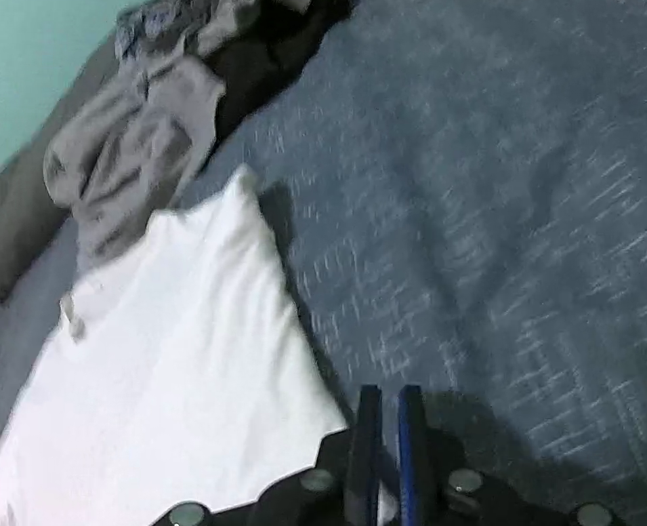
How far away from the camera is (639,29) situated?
0.148 metres

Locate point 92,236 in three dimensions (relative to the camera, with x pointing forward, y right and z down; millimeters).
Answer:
(427, -268, -34)

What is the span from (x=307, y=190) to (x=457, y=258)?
11.6cm

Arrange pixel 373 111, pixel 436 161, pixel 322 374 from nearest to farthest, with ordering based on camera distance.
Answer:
pixel 322 374
pixel 436 161
pixel 373 111

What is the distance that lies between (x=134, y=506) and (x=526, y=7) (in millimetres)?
396

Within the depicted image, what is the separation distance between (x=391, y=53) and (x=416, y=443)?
0.926ft

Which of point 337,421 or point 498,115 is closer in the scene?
point 337,421

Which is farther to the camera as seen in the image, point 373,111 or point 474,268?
point 373,111

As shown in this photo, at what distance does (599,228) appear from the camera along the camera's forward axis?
0.120m

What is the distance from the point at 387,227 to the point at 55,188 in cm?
61.3

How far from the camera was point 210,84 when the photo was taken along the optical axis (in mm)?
401

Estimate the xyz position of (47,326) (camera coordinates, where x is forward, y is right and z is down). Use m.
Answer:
(0.505, -0.406, 0.081)

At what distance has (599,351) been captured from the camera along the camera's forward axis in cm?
10.1

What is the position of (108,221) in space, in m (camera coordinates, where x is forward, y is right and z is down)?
(0.390, -0.224, -0.045)

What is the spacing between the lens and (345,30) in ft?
1.216

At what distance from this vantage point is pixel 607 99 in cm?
14.2

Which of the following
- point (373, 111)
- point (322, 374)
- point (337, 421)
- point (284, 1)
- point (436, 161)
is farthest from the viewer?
point (284, 1)

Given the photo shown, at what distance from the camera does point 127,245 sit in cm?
37.6

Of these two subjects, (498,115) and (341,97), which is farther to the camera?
(341,97)

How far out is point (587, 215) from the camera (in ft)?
0.413

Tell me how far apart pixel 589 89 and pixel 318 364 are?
0.175 metres

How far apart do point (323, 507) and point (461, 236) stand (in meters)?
0.116

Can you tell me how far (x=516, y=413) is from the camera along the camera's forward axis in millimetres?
109
